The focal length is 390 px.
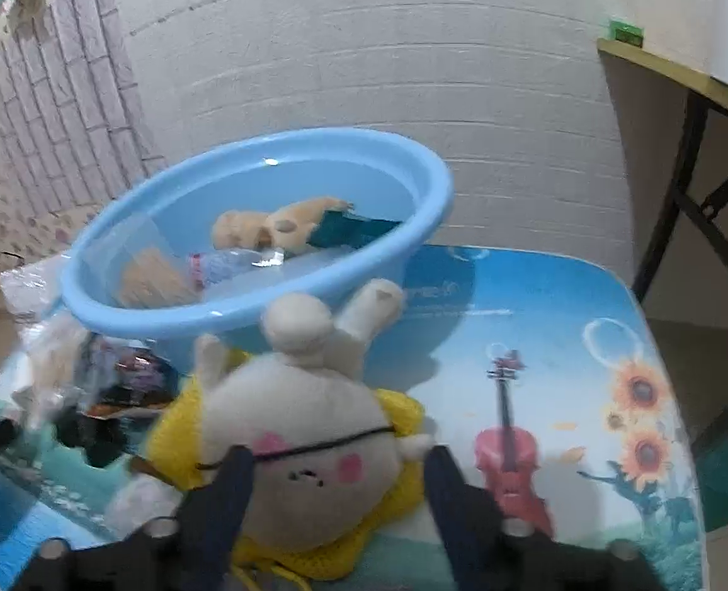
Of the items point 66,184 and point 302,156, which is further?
point 66,184

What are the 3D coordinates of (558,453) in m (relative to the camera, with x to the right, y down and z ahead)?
(0.105, 0.080, 0.175)

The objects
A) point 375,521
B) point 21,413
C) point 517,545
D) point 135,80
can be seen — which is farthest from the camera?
point 135,80

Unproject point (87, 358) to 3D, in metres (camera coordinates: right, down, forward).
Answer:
(-0.190, 0.037, 0.215)

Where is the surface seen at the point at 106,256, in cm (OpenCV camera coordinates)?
(-17.7, -3.3, 22.5)

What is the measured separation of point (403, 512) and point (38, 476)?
9.85 inches

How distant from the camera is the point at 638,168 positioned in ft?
2.03

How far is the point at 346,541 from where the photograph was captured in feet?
0.44

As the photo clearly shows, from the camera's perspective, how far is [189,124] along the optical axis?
0.70 m

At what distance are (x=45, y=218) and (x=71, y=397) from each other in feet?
3.70

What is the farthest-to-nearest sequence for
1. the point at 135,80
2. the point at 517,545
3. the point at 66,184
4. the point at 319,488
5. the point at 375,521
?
1. the point at 66,184
2. the point at 135,80
3. the point at 375,521
4. the point at 319,488
5. the point at 517,545

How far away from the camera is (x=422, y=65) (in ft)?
1.94

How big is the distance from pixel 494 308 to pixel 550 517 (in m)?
0.15

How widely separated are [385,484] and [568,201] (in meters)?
0.76

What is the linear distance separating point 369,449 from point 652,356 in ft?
0.73

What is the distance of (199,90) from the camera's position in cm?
65.4

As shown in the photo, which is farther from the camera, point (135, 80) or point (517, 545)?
point (135, 80)

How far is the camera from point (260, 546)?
0.414 ft

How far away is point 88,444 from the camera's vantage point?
17.3cm

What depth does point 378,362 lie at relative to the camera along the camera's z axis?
0.771 ft

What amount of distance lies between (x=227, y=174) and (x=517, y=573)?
0.35 metres

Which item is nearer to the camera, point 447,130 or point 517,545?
point 517,545

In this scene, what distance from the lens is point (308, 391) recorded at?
12.9cm
